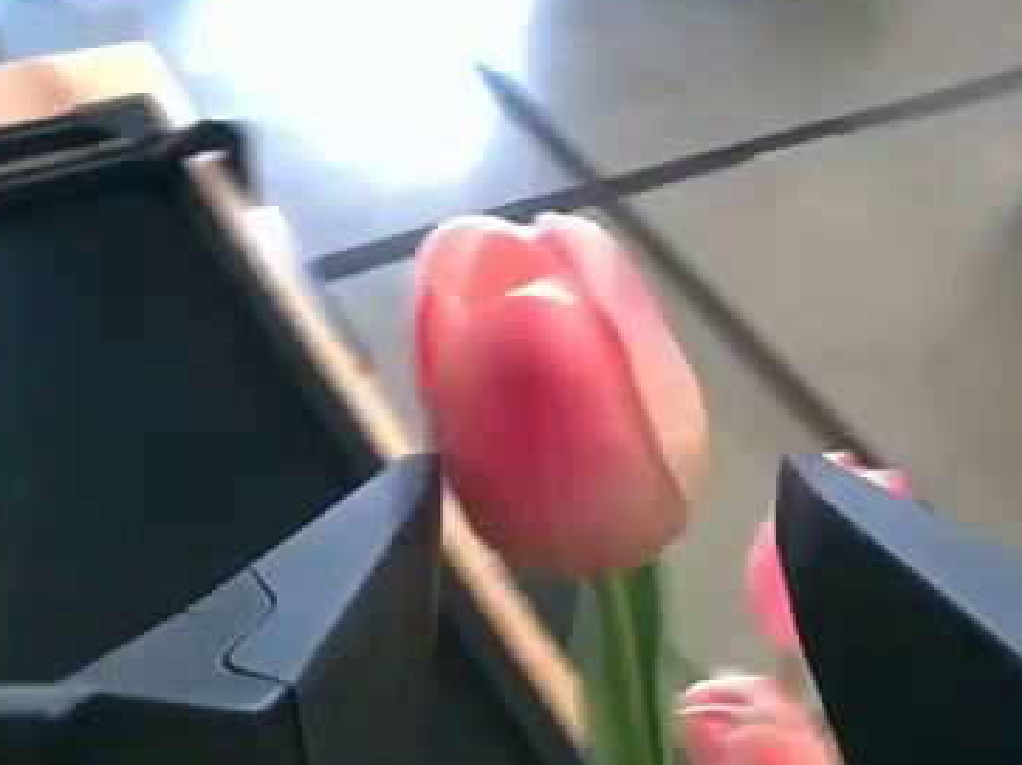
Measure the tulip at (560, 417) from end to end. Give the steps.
Actual size ≈ 4.3 cm
Opposite edges: (554, 215), (566, 570)
Apparent size = √((566 - 554)² + (570 - 215)²) = 355 px
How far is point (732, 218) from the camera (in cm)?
218.2
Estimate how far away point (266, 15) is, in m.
2.453
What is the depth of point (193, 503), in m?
0.526
